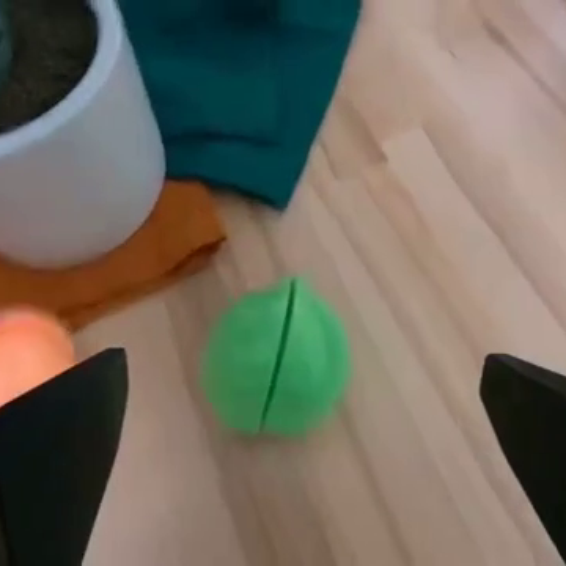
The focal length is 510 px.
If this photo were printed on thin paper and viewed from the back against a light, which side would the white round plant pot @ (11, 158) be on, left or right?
Right.
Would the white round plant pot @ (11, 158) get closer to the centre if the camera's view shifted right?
No.
